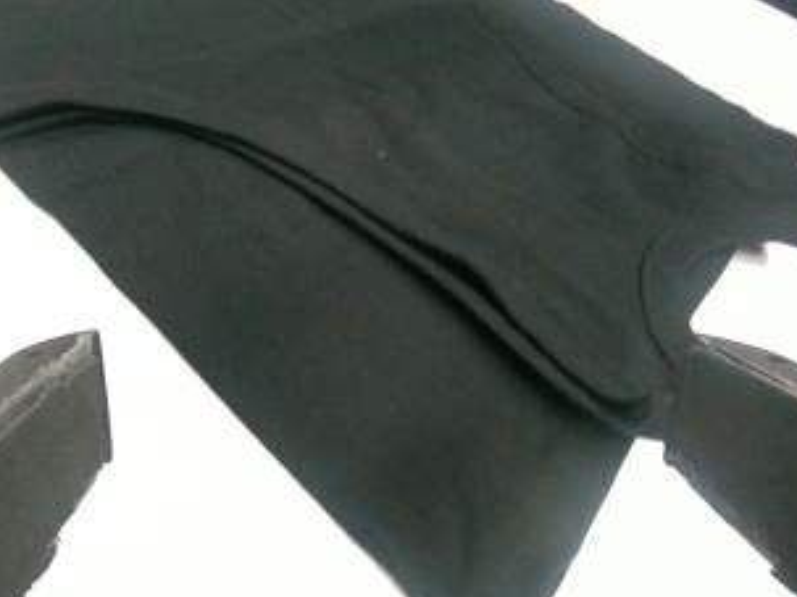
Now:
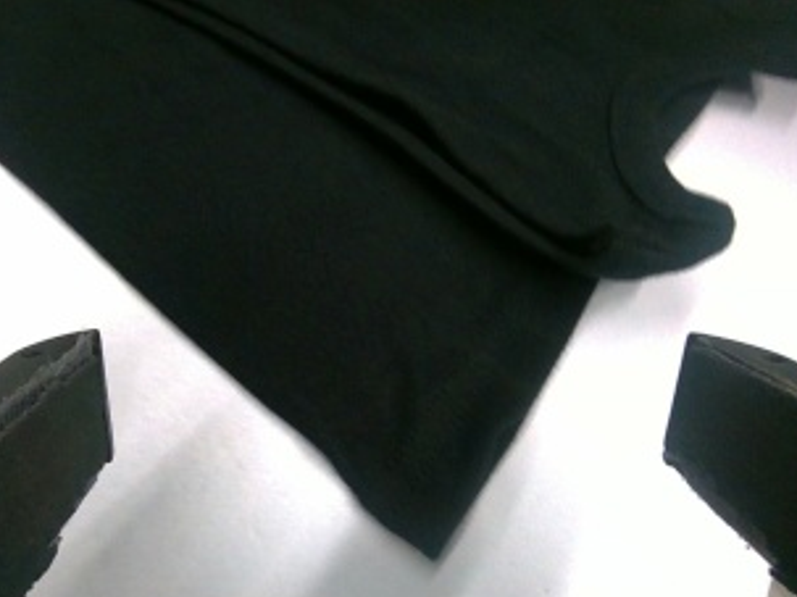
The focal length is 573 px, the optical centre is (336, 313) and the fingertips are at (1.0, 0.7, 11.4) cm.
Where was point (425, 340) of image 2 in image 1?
[485, 483]
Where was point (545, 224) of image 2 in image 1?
[590, 384]
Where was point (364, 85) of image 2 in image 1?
[433, 245]
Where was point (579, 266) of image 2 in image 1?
[620, 426]
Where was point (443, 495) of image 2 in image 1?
out of view
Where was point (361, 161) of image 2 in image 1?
[429, 312]
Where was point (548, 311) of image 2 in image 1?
[592, 462]
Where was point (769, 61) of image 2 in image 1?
[781, 233]
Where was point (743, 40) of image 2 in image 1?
[757, 211]
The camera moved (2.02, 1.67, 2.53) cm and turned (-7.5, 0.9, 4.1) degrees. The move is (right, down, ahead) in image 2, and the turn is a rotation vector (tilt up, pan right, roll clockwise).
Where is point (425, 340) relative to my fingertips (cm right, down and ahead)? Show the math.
Same point in image 1: (485, 483)
Lens distortion: small
Without the rotation = (485, 483) rotated by (7.5, -0.9, -4.1) degrees = (480, 393)
Disparity in x = 480 − 425 = 55 px
Pixels from centre = 480 − 336 = 144 px
Depth = (focal length × move right − pixels from centre × move ahead) ÷ disparity = (573 × 2.02 − 144 × 2.53) ÷ 55 = (1157.46 − 364.32) ÷ 55 = 793.14 ÷ 55 = 14.4 cm
Right of the camera = (x − centre x) × depth ÷ focal length = (425 − 336) × 14.4 ÷ 573 = 2.2 cm
Down from the camera = (y − centre y) × depth ÷ focal length = (340 − 313) × 14.4 ÷ 573 = 0.7 cm
From the fingertips = (right, down, depth) − fingertips = (2.2, 0.7, 14.4) − (1.0, 0.7, 11.4) = (1.2, 0.0, 3.0) cm
Between the fingers? no
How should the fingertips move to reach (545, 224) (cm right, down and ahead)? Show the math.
Same point in image 1: (590, 384)
Lens distortion: small
Without the rotation = (590, 384) rotated by (7.5, -0.9, -4.1) degrees = (580, 291)
Disparity in y = 291 − 224 = 67 px
Pixels from centre = 291 − 313 = -22 px
Depth = (focal length × move down − pixels from centre × move ahead) ÷ disparity = (573 × 1.67 − (-22) × 2.53) ÷ 67 = (956.91 − (-55.66)) ÷ 67 = 1012.57 ÷ 67 = 15.1 cm
Right of the camera = (x − centre x) × depth ÷ focal length = (545 − 336) × 15.1 ÷ 573 = 5.5 cm
Down from the camera = (y − centre y) × depth ÷ focal length = (224 − 313) × 15.1 ÷ 573 = -2.3 cm
From the fingertips = (right, down, depth) − fingertips = (5.5, -2.3, 15.1) − (1.0, 0.7, 11.4) = (4.5, -3.0, 3.7) cm
Between the fingers? no
